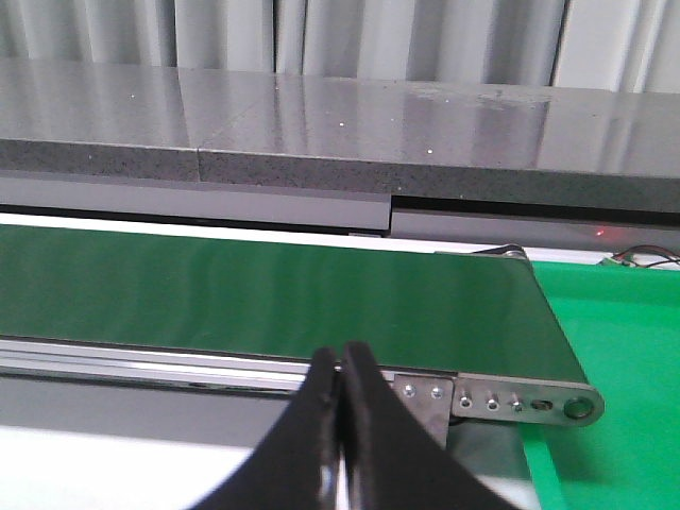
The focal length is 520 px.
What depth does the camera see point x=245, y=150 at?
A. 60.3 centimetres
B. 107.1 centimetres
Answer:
A
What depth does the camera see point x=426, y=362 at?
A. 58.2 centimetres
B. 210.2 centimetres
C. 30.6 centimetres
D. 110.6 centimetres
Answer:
C
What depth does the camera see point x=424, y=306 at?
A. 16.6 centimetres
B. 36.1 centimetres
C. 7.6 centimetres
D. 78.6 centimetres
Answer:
B
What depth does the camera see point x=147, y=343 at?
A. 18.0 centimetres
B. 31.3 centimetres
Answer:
B
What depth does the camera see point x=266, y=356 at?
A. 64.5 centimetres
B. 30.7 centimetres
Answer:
B
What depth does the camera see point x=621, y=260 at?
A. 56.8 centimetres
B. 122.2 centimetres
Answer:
A
